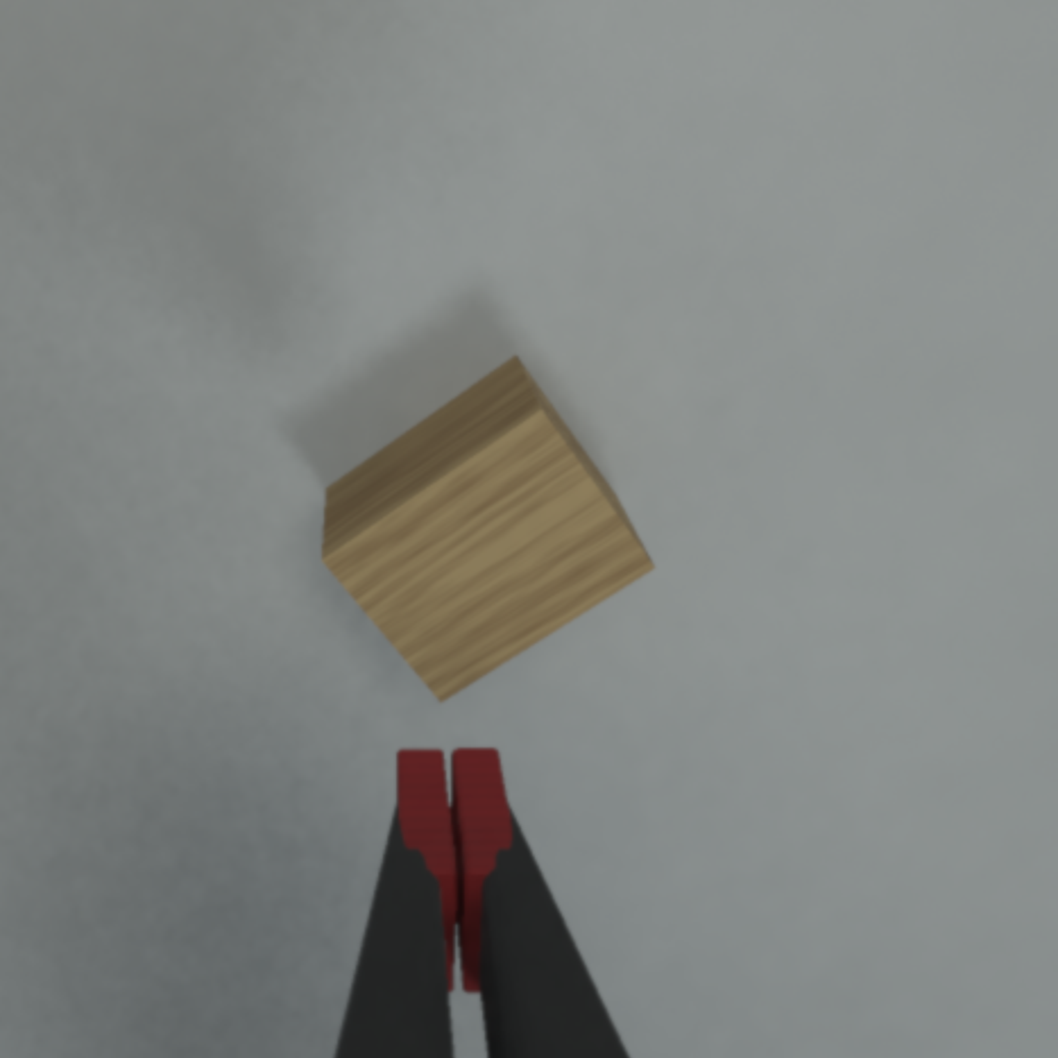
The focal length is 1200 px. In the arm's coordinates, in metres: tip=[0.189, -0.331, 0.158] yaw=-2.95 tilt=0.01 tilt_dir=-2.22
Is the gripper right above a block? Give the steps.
Block: pixel (479, 533)
Spot straight below the gripper: (420, 575)
Error right in the picture ≈ 0.012 m
Error up in the picture ≈ 0.009 m
Picture right, in the arm's axes = (cos(yaw), sin(yaw)) = (cos(-2.95), sin(-2.95)) = (-0.982, -0.190)
Picture up, in the arm's axes = (-sin(yaw), cos(yaw)) = (0.190, -0.982)
Move = error right * picture right + error up * picture up = 0.012 * (-0.982, -0.190) + 0.009 * (0.190, -0.982) = (-0.010, -0.011) m
Goal = tip + move = (0.189, -0.331) + (-0.010, -0.011) = (0.179, -0.342) m
Length of the move = sqrt((-0.010)^2 + (-0.011)^2) = 0.015 m
Lined up (within 0.02 m)? 0.015 < 0.02, so yes
